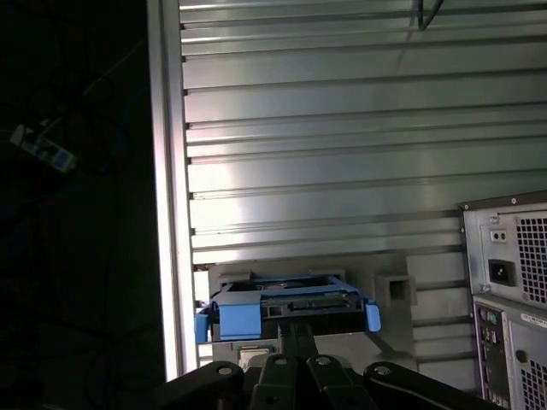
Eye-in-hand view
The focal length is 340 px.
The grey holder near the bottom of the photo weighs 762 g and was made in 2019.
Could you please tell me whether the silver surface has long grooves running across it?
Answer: Yes, the silver surface has long grooves running across it.
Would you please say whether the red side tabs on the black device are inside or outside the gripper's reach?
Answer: The side tabs on the black device are actually blue, not red.
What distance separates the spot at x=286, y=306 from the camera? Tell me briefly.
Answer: The camera is 21.8 cm from the spot at x=286, y=306.
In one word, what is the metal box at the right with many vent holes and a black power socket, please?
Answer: Computer
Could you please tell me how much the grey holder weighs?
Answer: The grey holder weighs 762 g.
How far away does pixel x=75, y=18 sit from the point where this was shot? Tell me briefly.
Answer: It's about 124.2 cm away.
